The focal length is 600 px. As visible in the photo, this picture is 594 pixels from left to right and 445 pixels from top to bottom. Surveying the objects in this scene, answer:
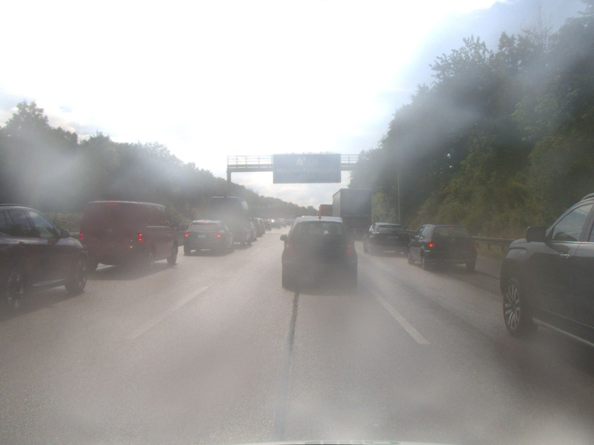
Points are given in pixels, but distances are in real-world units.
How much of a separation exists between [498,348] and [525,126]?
116 ft

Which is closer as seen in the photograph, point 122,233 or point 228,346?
point 228,346

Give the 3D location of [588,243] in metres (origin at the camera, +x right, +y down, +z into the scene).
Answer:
(3.08, 0.22, 6.22)

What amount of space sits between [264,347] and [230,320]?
200cm

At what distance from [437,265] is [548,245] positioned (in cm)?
1125

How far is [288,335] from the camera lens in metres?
7.93

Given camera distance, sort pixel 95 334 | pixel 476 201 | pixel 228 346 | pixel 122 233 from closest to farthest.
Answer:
pixel 228 346 → pixel 95 334 → pixel 122 233 → pixel 476 201

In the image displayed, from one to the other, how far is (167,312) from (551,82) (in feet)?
81.9

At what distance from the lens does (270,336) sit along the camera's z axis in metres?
7.93

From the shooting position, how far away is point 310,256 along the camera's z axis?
13.3 meters

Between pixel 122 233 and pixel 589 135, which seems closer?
pixel 122 233

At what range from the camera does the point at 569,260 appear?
6529mm

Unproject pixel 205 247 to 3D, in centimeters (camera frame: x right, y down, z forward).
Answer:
(-385, 99, 2541)

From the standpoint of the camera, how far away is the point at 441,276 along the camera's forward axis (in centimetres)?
1637

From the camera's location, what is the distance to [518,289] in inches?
310

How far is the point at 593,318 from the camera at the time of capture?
5.92 metres

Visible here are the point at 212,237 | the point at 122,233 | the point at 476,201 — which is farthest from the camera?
the point at 476,201

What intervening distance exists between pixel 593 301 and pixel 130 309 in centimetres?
719

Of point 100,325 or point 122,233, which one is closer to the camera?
point 100,325

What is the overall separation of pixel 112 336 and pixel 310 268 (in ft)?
19.5

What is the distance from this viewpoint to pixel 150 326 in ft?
28.3

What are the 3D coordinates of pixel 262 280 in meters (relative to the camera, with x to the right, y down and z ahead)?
(-0.87, 1.40, 15.28)

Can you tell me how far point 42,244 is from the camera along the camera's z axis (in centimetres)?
1053
